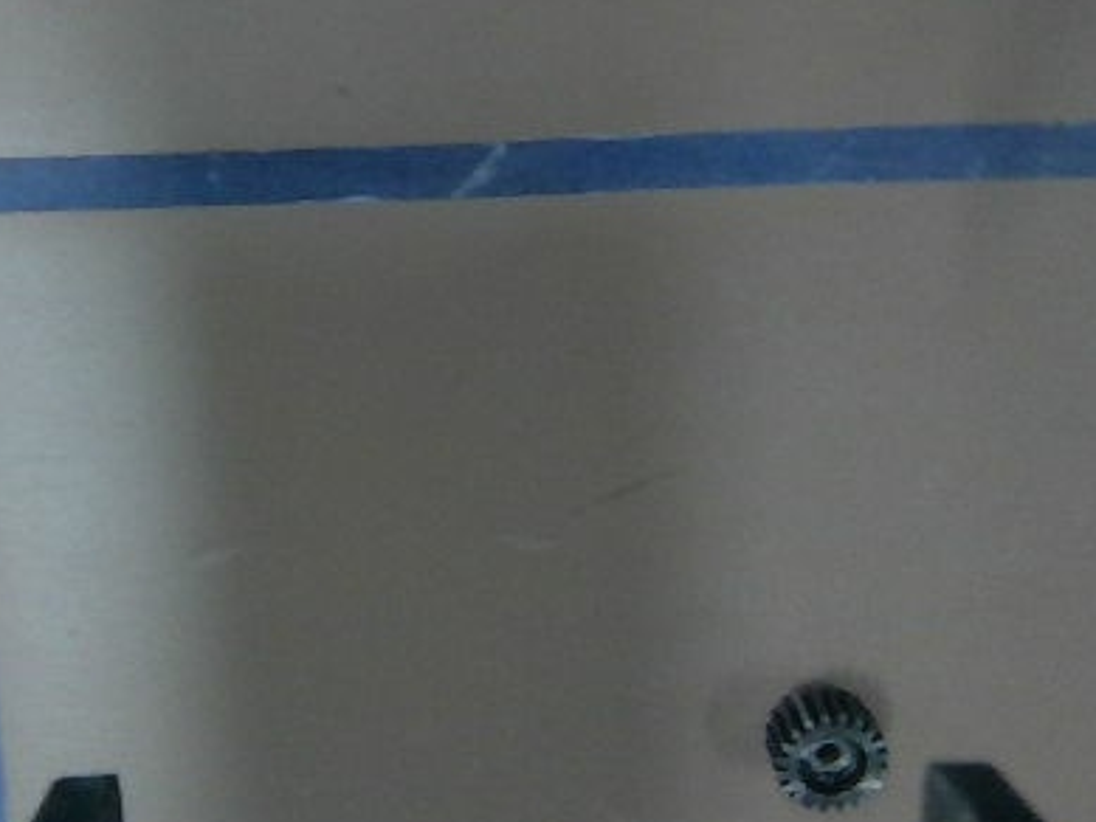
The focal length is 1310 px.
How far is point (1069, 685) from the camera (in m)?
0.257
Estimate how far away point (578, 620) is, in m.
0.258
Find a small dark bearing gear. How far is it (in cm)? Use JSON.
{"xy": [829, 747], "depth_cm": 26.0}
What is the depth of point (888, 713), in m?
0.261
